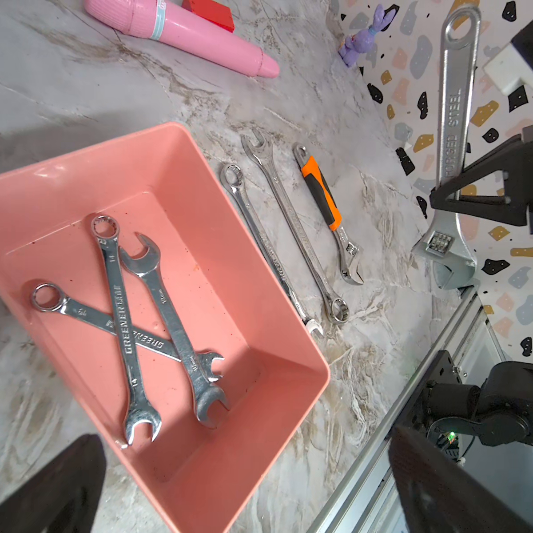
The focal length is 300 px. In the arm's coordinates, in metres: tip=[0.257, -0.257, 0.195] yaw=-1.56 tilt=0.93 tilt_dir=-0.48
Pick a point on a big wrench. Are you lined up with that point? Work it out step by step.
Big wrench: at (454, 93)
Going straight down, the gripper lands at: (129, 406)
Offset right in the picture ≈ 0.185 m
Offset up in the picture ≈ 0.227 m
Picture right, in the arm's axes = (cos(yaw), sin(yaw)) = (cos(-1.56), sin(-1.56)) = (0.011, -1.000)
Picture up, in the arm's axes = (-sin(yaw), cos(yaw)) = (1.000, 0.011)
Move = offset right * picture right + offset up * picture up = 0.185 * (0.011, -1.000) + 0.227 * (1.000, 0.011) = (0.229, -0.183) m
Goal = tip + move = (0.257, -0.257) + (0.229, -0.183) = (0.486, -0.440) m
Length of the move = sqrt(0.229^2 + (-0.183)^2) = 0.293 m
Lined up (within 0.02 m)? 0.293 >= 0.02, so no
